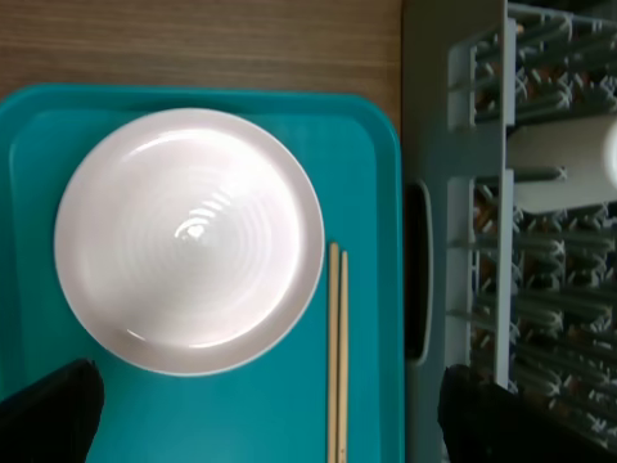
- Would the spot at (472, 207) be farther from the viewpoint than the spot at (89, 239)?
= yes
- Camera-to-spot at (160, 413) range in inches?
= 11.8
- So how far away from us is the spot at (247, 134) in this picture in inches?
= 11.6
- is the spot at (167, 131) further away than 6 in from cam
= yes
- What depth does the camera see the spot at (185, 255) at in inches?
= 11.7
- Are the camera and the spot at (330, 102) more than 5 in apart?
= yes
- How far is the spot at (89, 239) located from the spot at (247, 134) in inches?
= 5.1
